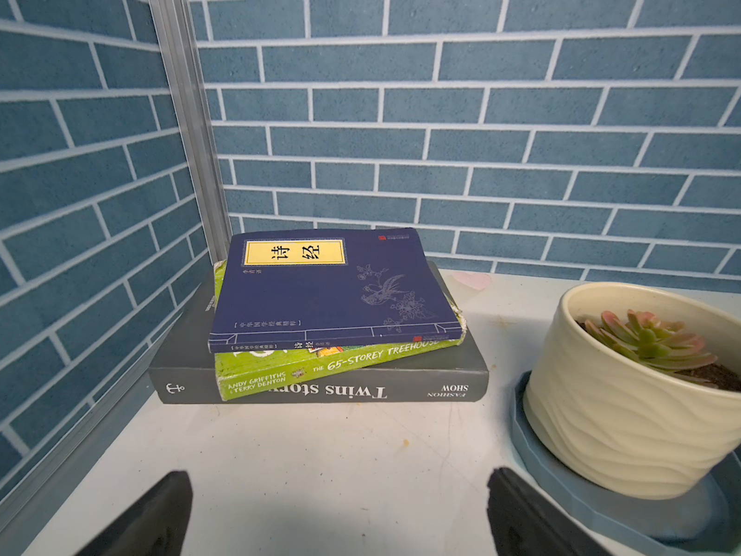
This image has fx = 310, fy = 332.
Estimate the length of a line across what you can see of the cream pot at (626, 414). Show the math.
Actual size ≈ 12.8 cm
Edge pixels: (618, 492), (696, 300)
Size in the image = √((696 - 618)² + (492 - 300)²) = 207 px
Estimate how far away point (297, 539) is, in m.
0.190
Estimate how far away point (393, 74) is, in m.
0.381
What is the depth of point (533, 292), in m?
0.398
